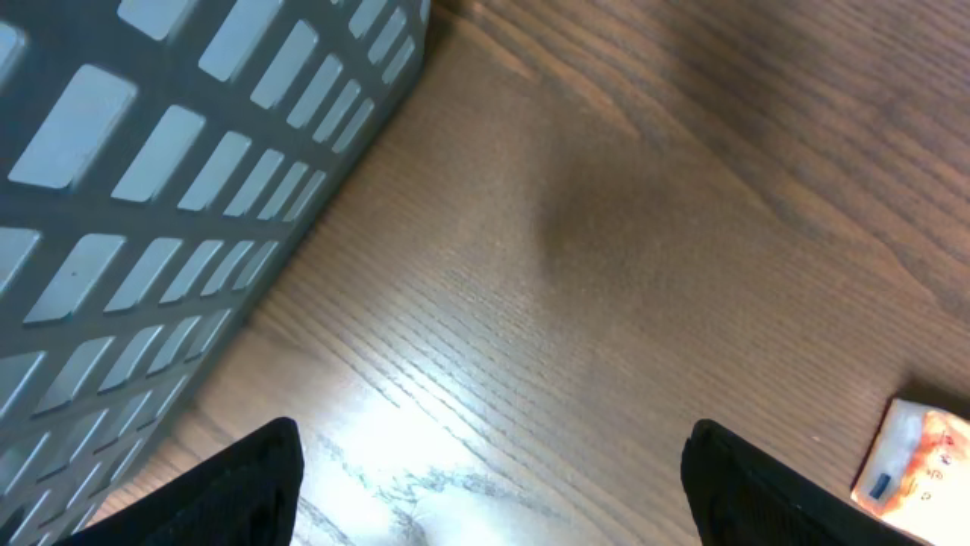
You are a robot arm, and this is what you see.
What planar move lines the claw up with the packet, no forward motion, in cm? Answer in JSON. Positive means right and up.
Answer: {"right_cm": 19, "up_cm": -11}
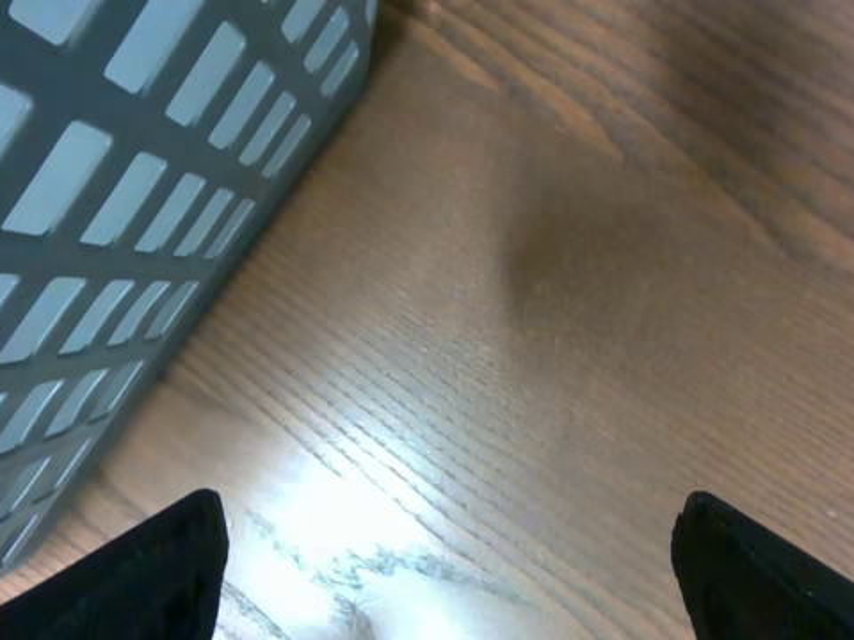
What planar move lines the claw up with the grey basket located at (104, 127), no forward motion, in cm? Answer in JSON. Positive means right and up.
Answer: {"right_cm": -7, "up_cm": 6}
